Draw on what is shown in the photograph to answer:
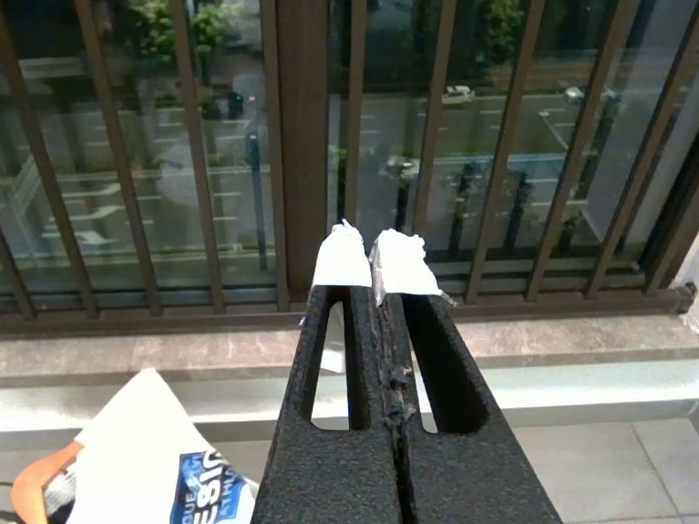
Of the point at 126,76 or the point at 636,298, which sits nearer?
the point at 126,76

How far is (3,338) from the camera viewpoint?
1141mm

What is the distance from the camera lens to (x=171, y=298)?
117.3 cm

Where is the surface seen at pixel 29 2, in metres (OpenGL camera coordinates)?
(-0.438, 0.356, -0.787)

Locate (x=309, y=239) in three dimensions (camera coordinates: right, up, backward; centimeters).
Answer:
(-7.4, 4.3, -108.3)

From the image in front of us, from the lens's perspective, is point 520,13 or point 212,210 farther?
point 212,210

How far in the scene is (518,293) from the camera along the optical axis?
1.211 meters

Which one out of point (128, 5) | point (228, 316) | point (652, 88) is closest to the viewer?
point (128, 5)

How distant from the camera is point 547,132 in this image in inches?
39.65

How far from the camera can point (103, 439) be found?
3.004 ft

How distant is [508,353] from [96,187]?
82.8 cm

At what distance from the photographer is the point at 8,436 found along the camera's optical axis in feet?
4.021

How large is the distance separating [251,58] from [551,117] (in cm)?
49.7

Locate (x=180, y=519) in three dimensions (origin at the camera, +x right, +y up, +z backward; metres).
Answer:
(-0.245, -0.374, -0.838)

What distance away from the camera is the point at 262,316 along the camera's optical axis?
45.87 inches

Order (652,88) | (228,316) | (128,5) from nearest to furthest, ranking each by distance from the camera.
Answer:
1. (128,5)
2. (652,88)
3. (228,316)

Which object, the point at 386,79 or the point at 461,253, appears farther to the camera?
the point at 461,253

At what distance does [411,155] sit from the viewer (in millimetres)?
1003

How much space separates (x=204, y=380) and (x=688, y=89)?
100.6 cm

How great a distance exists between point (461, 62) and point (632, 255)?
60.8 centimetres

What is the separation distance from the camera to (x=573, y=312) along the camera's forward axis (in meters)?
1.220

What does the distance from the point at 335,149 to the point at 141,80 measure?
0.321 m

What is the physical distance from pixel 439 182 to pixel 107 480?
0.730m
